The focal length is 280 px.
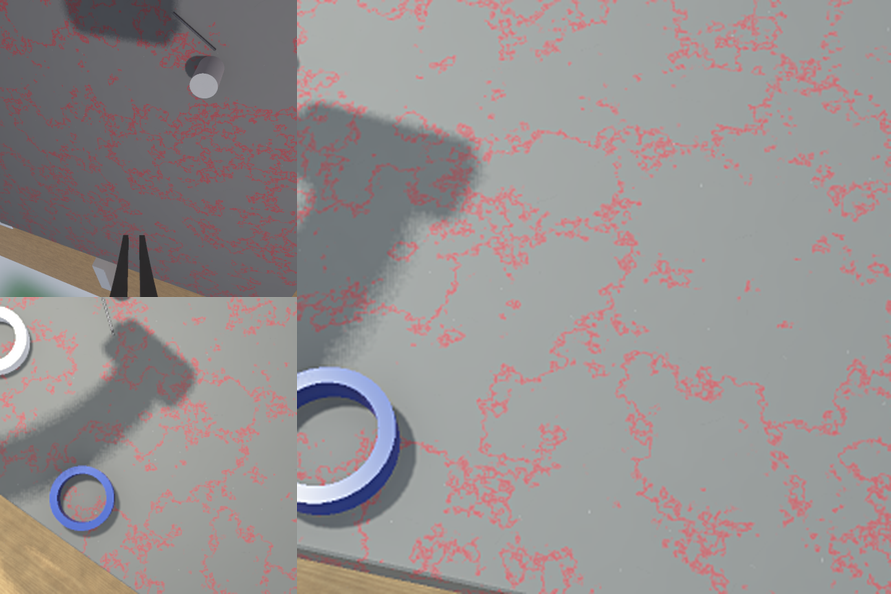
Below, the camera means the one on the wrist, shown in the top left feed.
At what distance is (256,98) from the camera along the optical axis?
384 millimetres

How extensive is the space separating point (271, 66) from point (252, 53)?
0.095 feet

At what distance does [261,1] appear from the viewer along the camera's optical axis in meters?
0.309

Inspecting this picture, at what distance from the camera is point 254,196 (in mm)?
508

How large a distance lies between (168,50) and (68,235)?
2.517ft

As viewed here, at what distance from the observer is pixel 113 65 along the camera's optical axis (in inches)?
16.79

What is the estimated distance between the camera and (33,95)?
0.533m

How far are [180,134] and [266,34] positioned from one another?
0.195 meters

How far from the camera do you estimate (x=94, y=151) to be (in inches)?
22.94

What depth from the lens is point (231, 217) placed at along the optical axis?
571 mm

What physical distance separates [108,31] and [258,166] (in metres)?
0.309

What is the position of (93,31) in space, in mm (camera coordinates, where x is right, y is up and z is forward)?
(-79, 167, 398)

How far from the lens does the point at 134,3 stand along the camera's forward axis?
1.161ft

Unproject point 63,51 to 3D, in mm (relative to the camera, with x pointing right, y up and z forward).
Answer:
(-135, 154, 440)

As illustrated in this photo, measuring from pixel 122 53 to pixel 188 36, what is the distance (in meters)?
0.100

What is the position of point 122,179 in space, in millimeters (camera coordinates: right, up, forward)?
(-58, -67, 613)

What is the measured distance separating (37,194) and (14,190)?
9.6cm

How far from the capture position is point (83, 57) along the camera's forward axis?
435mm
